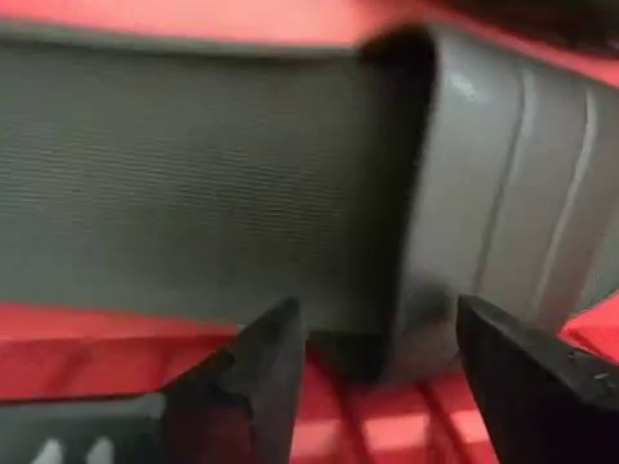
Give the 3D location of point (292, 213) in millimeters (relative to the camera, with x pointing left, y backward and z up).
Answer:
(5, -136, 6)

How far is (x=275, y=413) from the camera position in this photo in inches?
2.93

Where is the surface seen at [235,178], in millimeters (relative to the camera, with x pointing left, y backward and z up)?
(22, -131, 16)

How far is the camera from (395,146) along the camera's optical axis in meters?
0.131

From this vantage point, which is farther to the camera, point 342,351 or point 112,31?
point 342,351

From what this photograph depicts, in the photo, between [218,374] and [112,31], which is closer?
[218,374]

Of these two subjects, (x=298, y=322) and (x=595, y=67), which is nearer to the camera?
(x=298, y=322)

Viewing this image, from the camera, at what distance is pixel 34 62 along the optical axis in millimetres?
116

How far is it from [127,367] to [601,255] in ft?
0.608

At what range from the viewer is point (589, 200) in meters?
0.125

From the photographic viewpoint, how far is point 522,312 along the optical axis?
0.134 m

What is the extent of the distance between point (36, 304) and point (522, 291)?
0.153m

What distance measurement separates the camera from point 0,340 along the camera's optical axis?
0.465 feet

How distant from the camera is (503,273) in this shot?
0.123 meters

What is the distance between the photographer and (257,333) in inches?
3.22

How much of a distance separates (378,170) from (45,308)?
0.368 ft

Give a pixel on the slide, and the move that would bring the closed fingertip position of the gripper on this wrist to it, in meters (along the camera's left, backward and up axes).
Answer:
[314,193], offset (0.018, -0.026, 0.032)

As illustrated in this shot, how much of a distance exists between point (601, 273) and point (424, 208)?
0.117 metres
